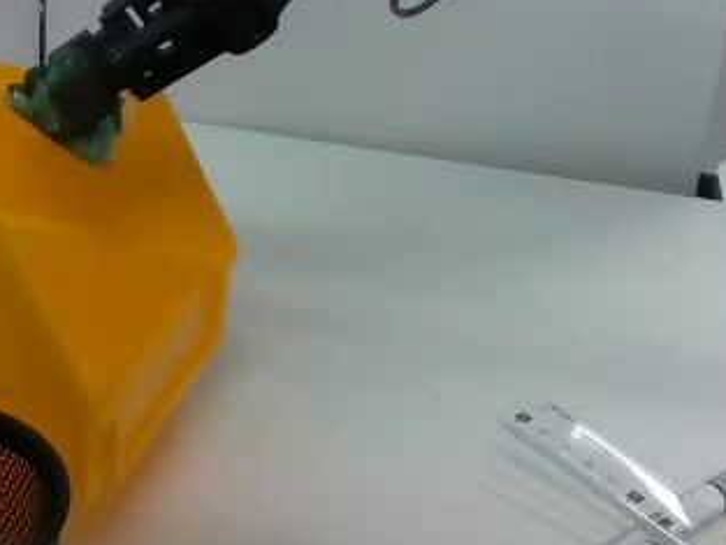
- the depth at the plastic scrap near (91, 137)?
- 19.6 in
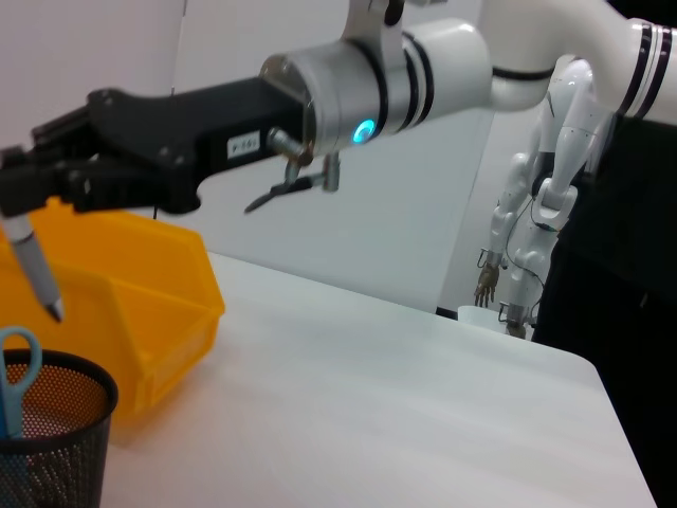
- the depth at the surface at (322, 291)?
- 32.4 in
